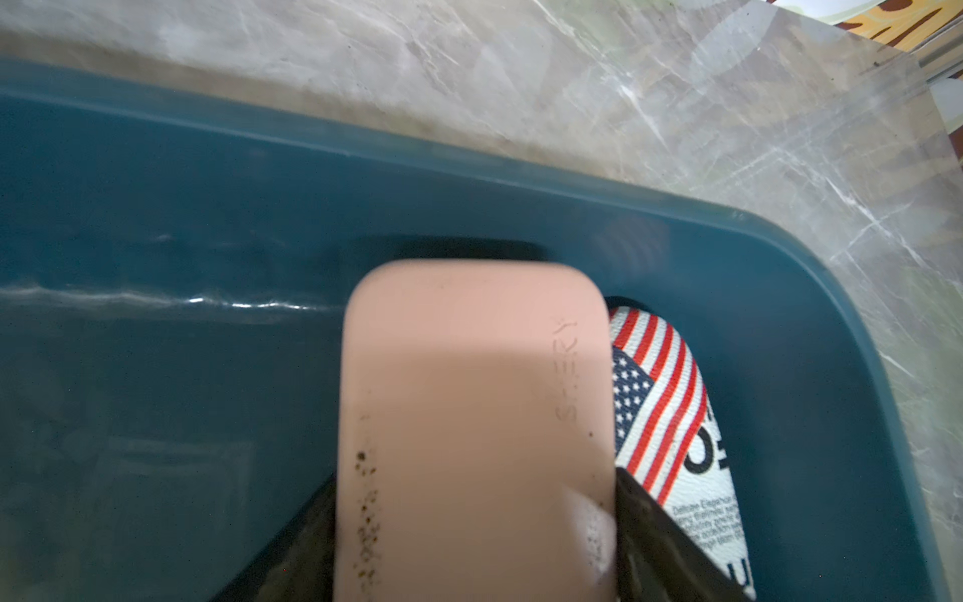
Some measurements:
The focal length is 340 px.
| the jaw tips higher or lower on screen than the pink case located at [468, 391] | lower |
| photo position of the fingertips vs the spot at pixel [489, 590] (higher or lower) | higher |
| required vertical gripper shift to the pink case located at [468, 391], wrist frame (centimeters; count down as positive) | -3.5 |
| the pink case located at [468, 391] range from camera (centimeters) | 7.8 |
